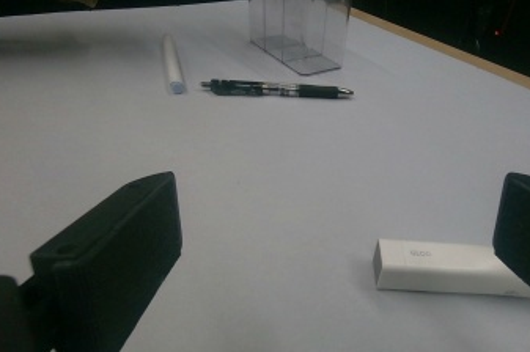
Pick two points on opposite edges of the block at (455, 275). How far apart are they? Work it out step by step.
Real span ≈ 2.5 cm
Edges: (454, 293), (457, 243)
Span in pixels = √((457 − 454)² + (293 − 243)²) = 50 px
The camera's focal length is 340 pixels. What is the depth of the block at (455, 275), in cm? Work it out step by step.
Distance from the camera = focal length × real span ÷ span in pixels = 340 × 2.5 ÷ 50 = 17.0 cm
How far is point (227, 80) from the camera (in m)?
0.331
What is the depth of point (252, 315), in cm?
16.1
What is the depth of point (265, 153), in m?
0.262
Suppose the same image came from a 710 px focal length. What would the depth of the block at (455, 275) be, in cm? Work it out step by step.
Distance from the camera = focal length × real span ÷ span in pixels = 710 × 2.5 ÷ 50 = 35.5 cm
